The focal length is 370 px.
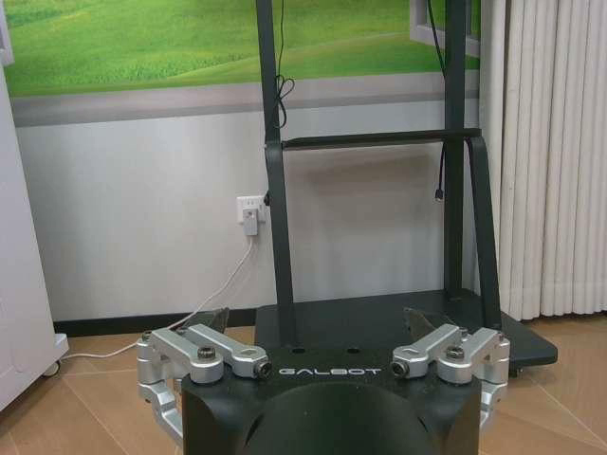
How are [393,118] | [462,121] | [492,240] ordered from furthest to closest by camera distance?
[393,118], [462,121], [492,240]

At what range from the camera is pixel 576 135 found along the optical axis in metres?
1.038

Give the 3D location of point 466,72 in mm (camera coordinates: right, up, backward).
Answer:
(515, 487, -1139)

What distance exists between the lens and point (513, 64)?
100.4 centimetres

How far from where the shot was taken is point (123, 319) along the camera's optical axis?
124.1cm

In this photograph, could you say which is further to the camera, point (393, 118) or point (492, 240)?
point (393, 118)

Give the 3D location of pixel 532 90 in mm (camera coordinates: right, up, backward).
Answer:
(642, 385, -1015)

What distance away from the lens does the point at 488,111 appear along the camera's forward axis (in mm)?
1043

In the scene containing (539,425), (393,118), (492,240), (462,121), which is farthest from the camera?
(393,118)

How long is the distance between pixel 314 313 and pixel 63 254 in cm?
83.4

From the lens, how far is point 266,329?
1031 mm

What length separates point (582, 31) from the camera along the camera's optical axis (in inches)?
39.01

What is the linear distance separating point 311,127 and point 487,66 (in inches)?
20.63

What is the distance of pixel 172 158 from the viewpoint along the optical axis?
3.789 feet

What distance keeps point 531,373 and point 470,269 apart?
0.392 m

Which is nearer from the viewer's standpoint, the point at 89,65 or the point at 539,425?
the point at 539,425

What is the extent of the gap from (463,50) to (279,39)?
523 millimetres

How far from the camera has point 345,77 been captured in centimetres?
113.0

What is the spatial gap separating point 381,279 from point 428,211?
0.888 feet

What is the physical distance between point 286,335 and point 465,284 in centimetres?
66.7

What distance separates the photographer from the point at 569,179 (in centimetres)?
106.1

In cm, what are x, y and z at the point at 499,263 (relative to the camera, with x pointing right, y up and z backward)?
(59.4, -9.8, -109.8)
